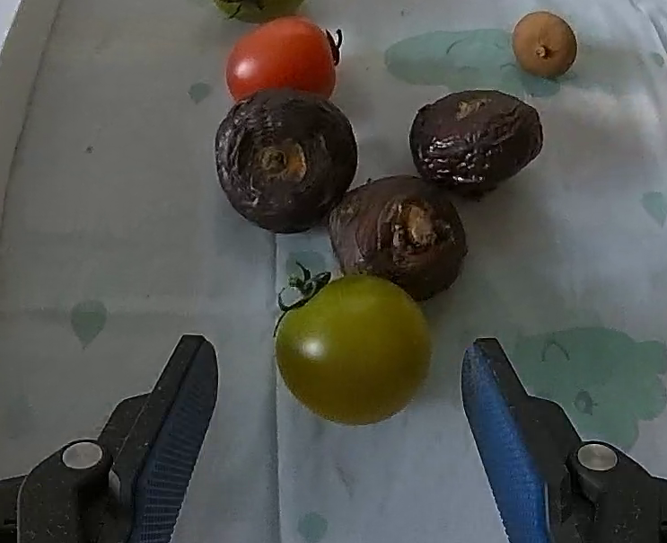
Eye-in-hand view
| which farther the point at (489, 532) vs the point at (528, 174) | the point at (528, 174) |
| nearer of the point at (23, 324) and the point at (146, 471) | the point at (146, 471) |
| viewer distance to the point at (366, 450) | 14cm |
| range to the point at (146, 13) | 19cm |
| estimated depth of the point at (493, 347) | 11cm |
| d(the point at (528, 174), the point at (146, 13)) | 15cm |
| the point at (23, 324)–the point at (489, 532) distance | 14cm |
